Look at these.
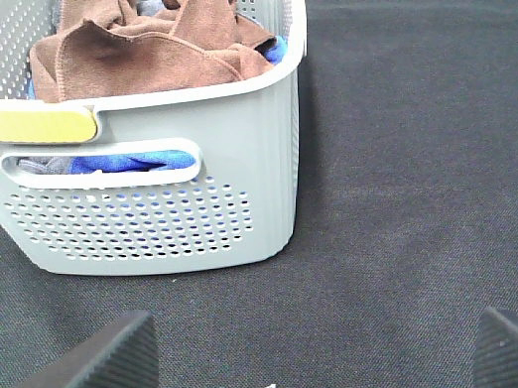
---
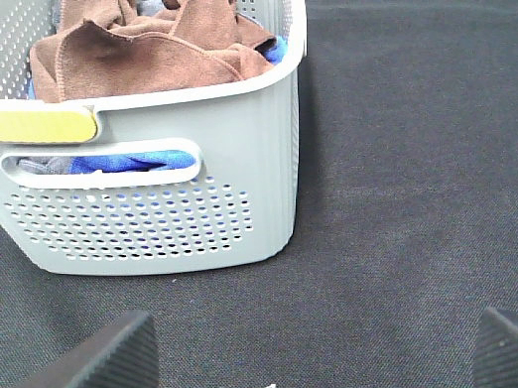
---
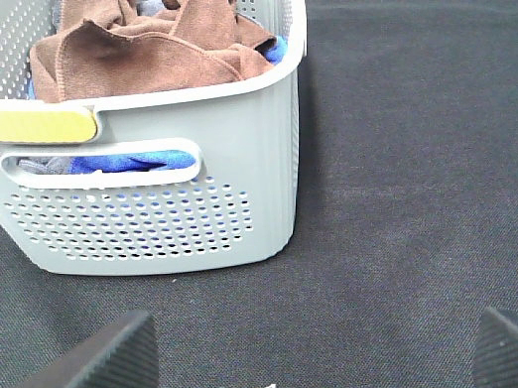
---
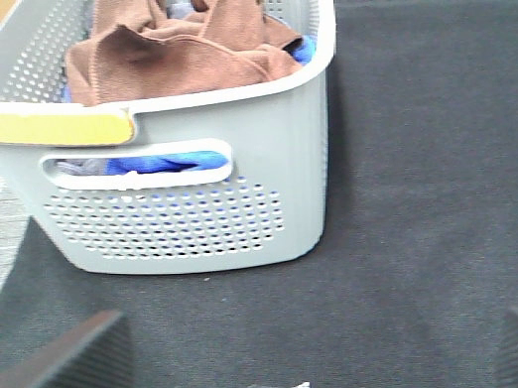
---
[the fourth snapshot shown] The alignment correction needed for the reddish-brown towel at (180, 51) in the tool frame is 4.7 inches to the left and 2.1 inches up.
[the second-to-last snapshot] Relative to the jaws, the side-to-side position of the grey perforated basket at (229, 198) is 2.3 inches to the left.
